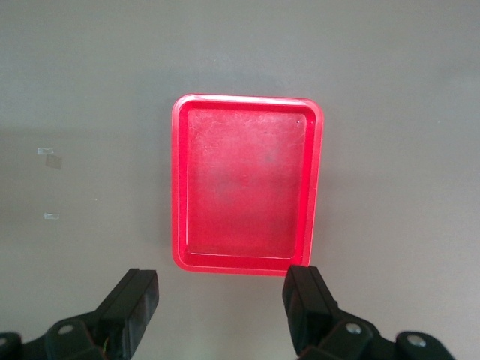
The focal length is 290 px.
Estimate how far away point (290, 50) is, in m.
0.509
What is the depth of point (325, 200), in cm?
56.0
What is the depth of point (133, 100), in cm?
53.4
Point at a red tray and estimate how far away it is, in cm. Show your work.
Pixel: (245, 151)
Endpoints: (240, 273), (248, 97)
Span in the image = √((248 − 240)² + (273 − 97)²) = 176 px
Physical span ≈ 33.2 cm
Distance = focal length × physical span / span in the image = 290 × 33.2 / 176 = 54.7 cm
